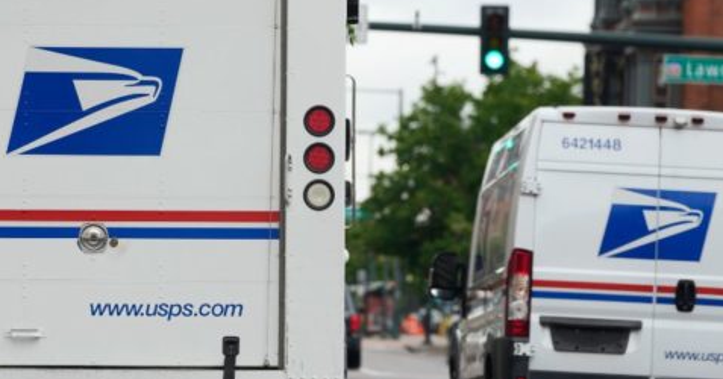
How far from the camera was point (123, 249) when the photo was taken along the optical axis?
1083 cm

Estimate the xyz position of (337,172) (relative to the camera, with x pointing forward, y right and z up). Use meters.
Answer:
(10.78, -0.11, 0.08)

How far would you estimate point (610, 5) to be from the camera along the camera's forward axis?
67.4 metres

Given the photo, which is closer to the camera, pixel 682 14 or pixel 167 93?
pixel 167 93

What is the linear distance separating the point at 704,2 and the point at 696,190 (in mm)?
46390

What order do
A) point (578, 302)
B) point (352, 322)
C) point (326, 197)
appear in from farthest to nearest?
1. point (352, 322)
2. point (578, 302)
3. point (326, 197)

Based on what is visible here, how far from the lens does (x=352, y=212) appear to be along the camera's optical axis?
12.2 meters

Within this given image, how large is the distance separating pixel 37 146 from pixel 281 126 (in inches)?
44.8

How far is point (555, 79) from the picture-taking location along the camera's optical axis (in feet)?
253

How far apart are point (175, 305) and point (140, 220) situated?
427 millimetres

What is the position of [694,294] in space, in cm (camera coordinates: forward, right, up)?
(1711, 243, -77)

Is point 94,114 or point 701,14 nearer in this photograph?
point 94,114

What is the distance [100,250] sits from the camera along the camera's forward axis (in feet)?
35.5

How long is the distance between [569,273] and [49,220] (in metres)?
6.87

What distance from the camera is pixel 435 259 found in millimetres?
19741

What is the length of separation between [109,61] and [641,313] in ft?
23.6

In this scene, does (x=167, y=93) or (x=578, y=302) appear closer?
(x=167, y=93)

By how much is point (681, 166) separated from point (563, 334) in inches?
58.9

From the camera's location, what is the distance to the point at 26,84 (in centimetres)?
1084

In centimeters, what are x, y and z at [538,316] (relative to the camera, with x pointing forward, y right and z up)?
(1704, 129, -92)

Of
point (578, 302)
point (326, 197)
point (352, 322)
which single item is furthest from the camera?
point (352, 322)

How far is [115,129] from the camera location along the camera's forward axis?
10.8 metres

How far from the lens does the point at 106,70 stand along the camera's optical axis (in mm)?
10836
